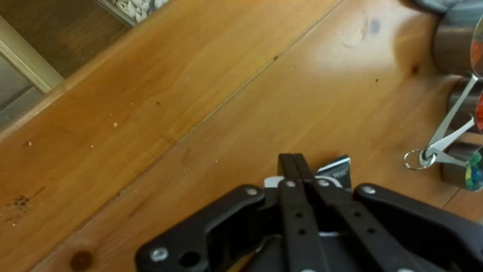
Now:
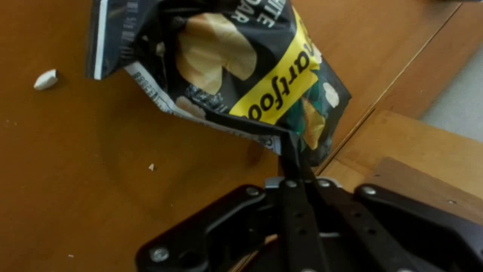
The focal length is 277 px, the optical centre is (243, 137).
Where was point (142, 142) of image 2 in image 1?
out of view
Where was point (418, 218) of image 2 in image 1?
on the gripper
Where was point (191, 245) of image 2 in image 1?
on the gripper
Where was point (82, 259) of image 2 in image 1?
out of view
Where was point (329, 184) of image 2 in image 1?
on the gripper
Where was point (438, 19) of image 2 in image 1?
[445, 194]
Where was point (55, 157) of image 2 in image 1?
out of view
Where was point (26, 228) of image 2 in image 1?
out of view
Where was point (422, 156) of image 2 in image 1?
out of view
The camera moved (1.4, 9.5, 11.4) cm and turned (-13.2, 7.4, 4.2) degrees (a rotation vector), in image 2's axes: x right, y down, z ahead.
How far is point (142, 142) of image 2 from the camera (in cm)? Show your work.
Same point in image 1: out of view, so can't triangulate
Depth ≈ 18.1 cm
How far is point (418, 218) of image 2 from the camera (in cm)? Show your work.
Same point in image 1: it moves with the camera, so can't triangulate
Depth ≈ 10.2 cm
